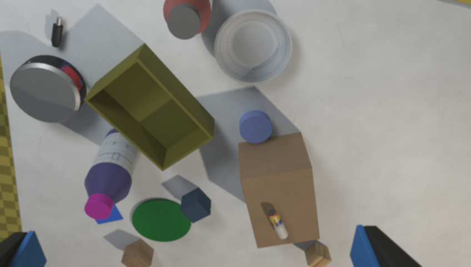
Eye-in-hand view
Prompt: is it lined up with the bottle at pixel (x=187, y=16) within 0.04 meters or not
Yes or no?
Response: yes

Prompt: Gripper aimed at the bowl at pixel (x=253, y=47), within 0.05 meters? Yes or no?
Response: no

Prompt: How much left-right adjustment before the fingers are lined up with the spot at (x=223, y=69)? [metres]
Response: 0.004 to the right

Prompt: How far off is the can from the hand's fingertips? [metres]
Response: 0.418

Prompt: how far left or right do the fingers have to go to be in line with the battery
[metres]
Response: 0.075 to the right

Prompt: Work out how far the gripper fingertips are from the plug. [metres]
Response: 0.417

